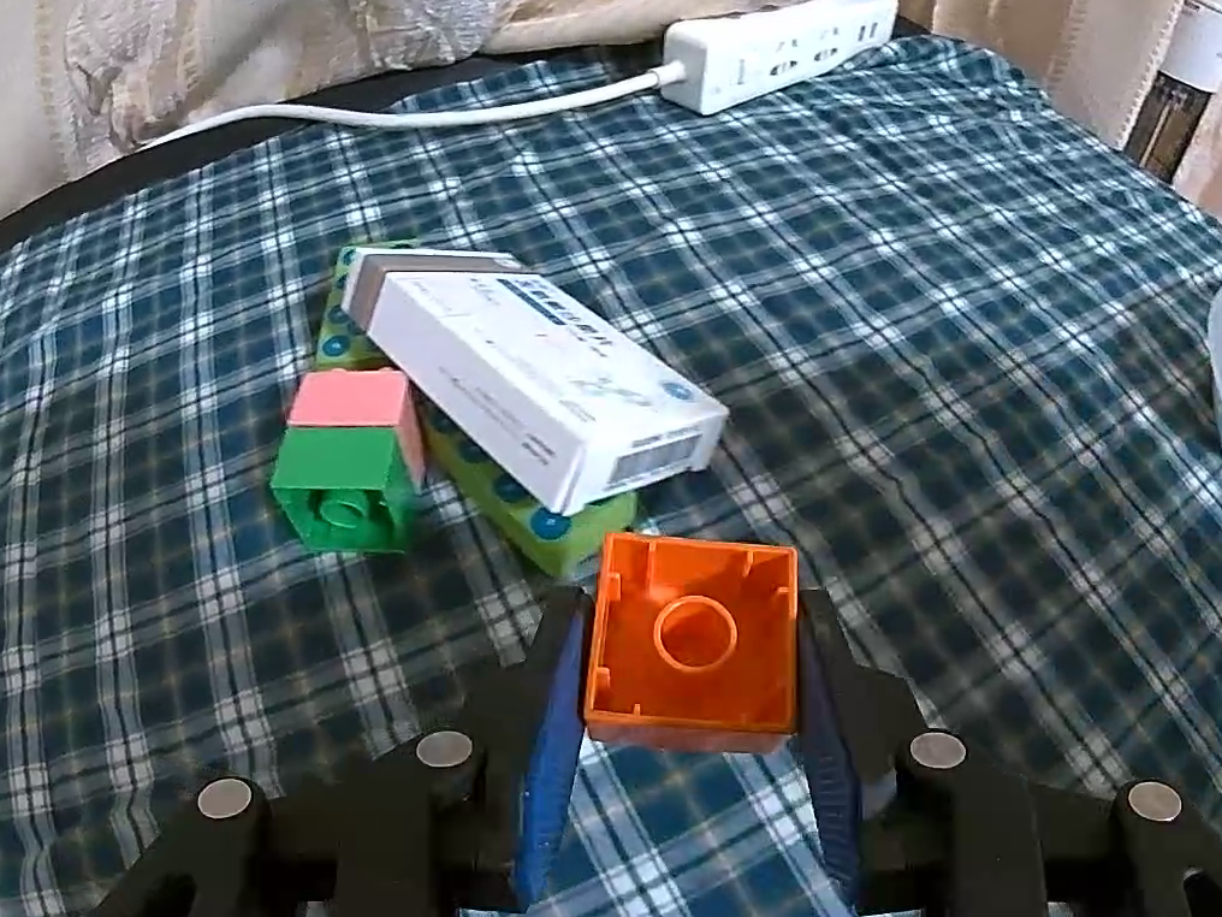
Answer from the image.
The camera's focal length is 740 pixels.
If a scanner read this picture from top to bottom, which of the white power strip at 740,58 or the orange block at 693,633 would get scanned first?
the white power strip

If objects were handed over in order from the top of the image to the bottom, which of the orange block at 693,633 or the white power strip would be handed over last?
the orange block

